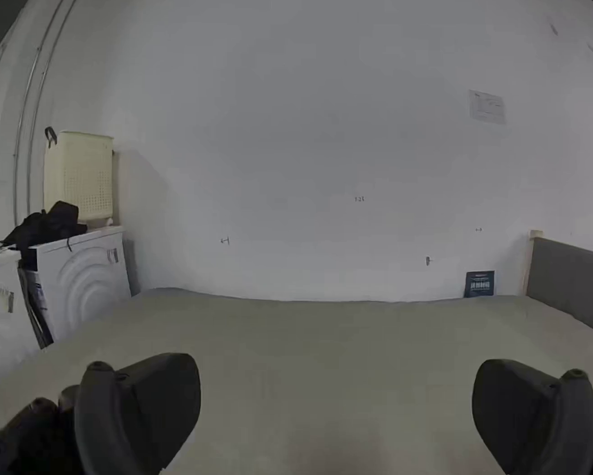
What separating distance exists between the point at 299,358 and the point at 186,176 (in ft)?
3.303

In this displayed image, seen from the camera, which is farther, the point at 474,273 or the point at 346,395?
the point at 474,273

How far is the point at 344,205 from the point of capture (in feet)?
3.639

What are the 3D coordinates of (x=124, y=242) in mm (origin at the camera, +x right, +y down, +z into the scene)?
(-1037, 25, 1337)

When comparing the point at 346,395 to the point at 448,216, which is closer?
the point at 346,395

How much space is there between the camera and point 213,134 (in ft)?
3.789

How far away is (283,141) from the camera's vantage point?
1.108 meters

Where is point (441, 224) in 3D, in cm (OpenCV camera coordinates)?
(66.3, -6.3, 105.0)

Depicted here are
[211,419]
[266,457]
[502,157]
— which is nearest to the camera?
[266,457]

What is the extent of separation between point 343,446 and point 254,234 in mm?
955

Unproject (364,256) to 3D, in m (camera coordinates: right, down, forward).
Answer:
(0.306, 0.084, 1.126)

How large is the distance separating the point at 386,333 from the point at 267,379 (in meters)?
0.437

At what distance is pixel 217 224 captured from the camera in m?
1.217

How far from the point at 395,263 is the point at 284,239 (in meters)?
0.523

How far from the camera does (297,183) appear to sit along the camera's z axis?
1.127 meters

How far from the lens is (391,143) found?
1037 millimetres

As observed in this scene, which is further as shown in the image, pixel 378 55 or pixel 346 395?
pixel 378 55

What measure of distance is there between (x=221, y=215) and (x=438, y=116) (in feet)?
3.700

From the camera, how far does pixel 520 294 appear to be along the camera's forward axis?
979mm

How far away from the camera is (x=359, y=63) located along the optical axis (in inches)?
39.20

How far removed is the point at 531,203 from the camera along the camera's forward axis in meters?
0.939

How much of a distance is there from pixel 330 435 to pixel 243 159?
1098 millimetres

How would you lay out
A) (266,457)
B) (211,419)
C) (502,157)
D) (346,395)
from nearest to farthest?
(266,457), (211,419), (346,395), (502,157)
